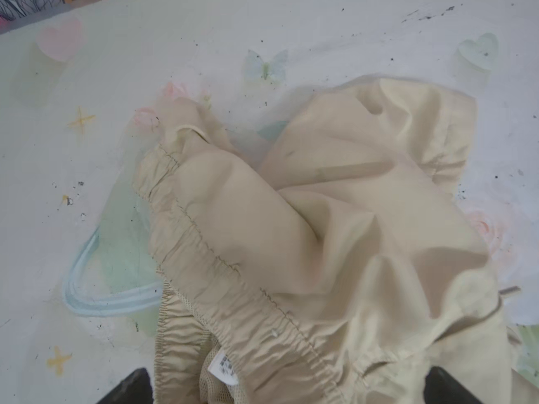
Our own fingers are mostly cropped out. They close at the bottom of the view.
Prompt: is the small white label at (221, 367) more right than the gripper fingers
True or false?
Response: false

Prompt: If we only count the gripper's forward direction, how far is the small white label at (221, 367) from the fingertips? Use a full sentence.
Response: Projected onto the approach axis, the distance from the fingertips to the small white label at (221, 367) comes to 0.055 m.

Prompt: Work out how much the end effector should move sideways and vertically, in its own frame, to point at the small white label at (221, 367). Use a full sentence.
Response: The gripper should go 0.041 m to the left and 0.059 m down.

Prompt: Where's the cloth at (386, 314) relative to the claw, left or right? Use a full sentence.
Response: Aligning the TCP with the cloth at (386, 314) requires a shift to the right.

